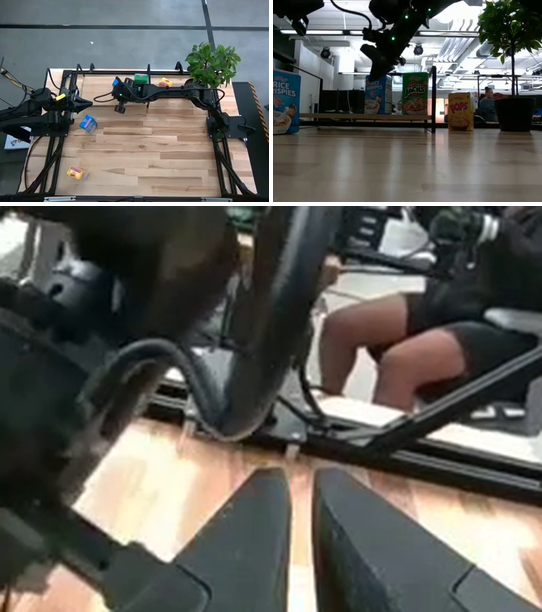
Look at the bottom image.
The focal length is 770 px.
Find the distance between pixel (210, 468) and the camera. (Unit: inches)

Roughly 28.7 inches

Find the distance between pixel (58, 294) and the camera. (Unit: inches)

Roughly 9.6 inches

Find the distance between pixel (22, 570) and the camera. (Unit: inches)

Roughly 10.2 inches

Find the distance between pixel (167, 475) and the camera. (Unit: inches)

Roughly 27.5 inches

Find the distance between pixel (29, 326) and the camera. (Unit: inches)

Roughly 9.0 inches

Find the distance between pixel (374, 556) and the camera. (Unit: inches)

Roughly 3.1 inches

